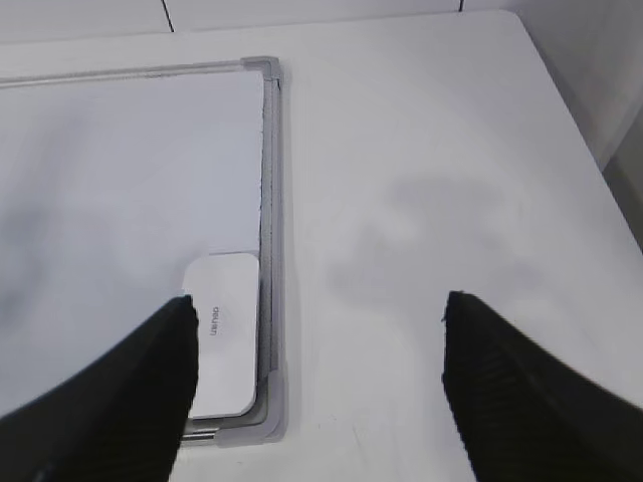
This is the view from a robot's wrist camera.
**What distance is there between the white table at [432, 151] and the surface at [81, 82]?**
42.2 centimetres

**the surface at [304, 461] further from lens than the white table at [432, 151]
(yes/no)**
No

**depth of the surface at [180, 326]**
10.6 centimetres

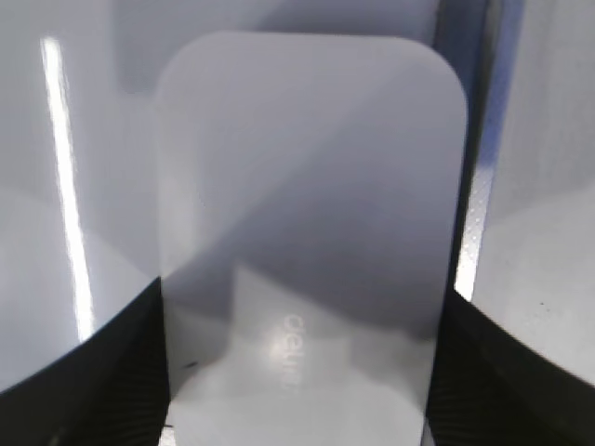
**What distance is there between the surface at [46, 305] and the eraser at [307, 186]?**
12.5 centimetres

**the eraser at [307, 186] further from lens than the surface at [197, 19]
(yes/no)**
No

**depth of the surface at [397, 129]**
8.5 centimetres

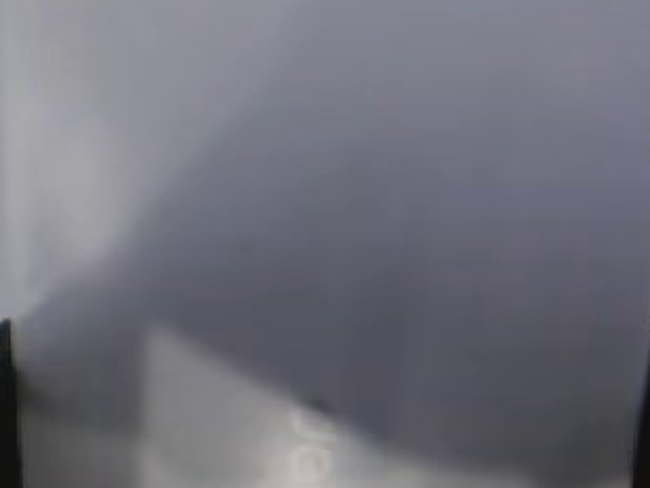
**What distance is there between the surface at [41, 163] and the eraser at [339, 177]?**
2.8 centimetres

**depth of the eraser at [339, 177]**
9.6 centimetres

